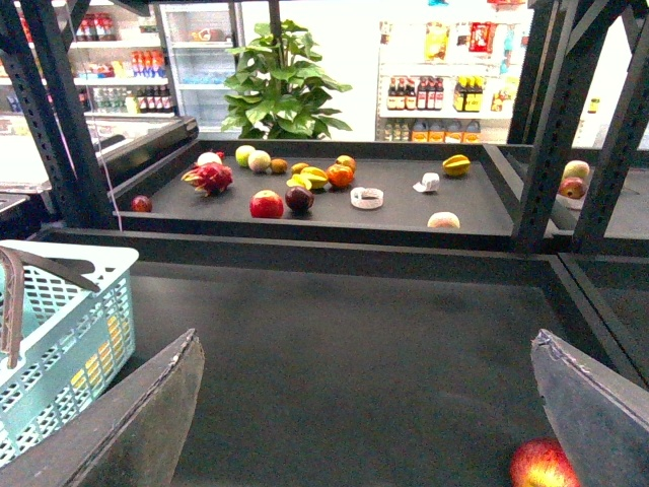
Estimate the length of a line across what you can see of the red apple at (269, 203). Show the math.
Real size ≈ 9.1 cm
Edges: (249, 203), (283, 203)
Size in the image = 283 - 249 = 34 px
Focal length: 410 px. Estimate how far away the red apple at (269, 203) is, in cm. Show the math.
Depth = focal length · real size / size in the image = 410 · 9.1 / 34 = 109.7 cm
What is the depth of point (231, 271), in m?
0.90
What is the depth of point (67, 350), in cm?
50.5
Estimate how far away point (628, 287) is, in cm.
81.8
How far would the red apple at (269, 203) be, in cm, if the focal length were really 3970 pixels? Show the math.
Depth = focal length · real size / size in the image = 3970 · 9.1 / 34 = 1062.6 cm
